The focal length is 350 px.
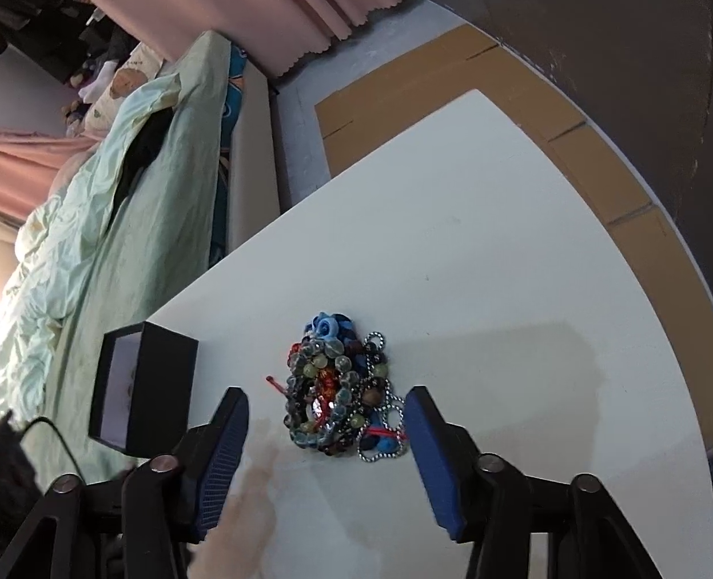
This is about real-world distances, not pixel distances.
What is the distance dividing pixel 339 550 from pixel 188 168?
0.664m

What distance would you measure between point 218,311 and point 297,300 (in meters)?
0.094

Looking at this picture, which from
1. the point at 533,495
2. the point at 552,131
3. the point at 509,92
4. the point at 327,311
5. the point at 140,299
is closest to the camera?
the point at 533,495

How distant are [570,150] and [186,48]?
4.896ft

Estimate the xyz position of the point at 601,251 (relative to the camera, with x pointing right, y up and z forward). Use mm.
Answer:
(125, 20, 147)

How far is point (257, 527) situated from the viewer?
0.629 feet

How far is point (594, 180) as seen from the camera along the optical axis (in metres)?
0.570

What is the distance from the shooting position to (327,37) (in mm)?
1231

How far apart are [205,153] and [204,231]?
229mm

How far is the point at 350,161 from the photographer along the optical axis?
0.957 m

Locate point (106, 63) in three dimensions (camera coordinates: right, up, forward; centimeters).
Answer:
(-120.1, 116.7, 115.1)

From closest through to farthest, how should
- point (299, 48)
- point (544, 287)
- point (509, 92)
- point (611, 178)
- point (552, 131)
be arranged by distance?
point (544, 287), point (611, 178), point (552, 131), point (509, 92), point (299, 48)

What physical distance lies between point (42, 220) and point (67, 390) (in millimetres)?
1041

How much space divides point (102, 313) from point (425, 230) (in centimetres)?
54.3

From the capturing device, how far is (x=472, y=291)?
0.182 m

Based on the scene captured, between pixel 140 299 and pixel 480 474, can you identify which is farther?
pixel 140 299

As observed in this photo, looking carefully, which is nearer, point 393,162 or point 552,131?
point 393,162

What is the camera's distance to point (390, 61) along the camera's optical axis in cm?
106.5

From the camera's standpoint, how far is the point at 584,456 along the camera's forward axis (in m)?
0.120

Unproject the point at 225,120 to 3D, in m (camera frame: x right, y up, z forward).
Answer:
(-0.345, 0.465, 0.834)

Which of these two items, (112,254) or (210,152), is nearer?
(112,254)

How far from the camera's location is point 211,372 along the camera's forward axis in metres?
0.272

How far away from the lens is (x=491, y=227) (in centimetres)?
18.8
